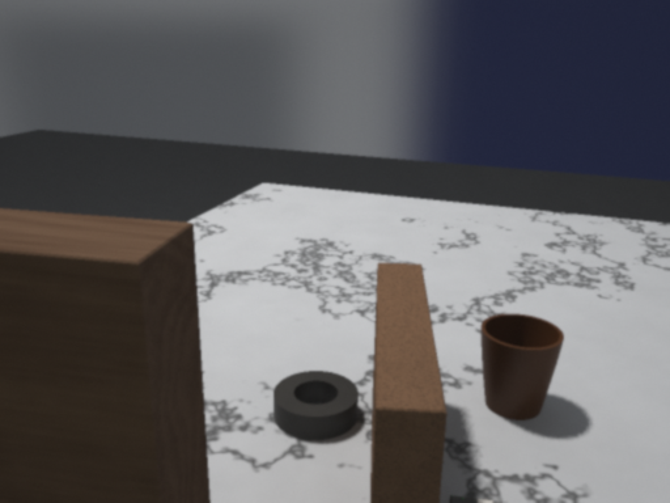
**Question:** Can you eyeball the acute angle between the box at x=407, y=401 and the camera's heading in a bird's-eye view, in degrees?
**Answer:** 4°.

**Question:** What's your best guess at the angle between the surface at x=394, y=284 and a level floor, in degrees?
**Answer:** 0°.

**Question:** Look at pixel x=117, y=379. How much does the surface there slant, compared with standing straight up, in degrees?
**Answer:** 0°.

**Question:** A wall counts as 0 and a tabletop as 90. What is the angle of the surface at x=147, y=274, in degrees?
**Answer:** 0°.

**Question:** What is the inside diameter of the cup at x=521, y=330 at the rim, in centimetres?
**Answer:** 5.3 centimeters.

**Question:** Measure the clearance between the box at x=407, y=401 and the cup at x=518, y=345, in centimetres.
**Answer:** 4.5 centimeters.

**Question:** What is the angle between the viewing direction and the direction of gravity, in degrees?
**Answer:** 70°.

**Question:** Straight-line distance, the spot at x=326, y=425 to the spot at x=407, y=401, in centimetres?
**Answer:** 15.8 centimeters.

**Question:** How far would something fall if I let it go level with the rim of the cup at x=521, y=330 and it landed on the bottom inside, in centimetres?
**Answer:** 5.6 centimeters.

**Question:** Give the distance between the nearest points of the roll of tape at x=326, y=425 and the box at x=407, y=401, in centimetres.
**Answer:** 1.0 centimeters.

